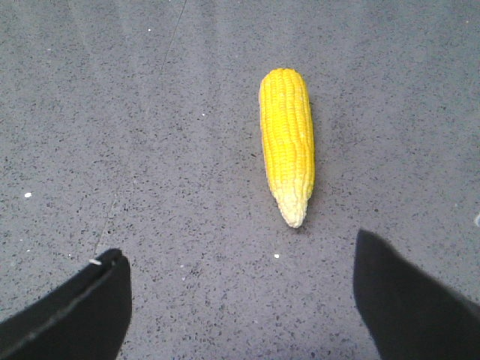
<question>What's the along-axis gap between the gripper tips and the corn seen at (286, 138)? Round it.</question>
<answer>0.22 m.</answer>
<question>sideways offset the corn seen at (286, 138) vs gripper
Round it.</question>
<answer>0.04 m right.</answer>
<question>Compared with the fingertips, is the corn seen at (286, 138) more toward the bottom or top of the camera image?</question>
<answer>Top.</answer>
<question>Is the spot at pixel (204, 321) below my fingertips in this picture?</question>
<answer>Yes.</answer>
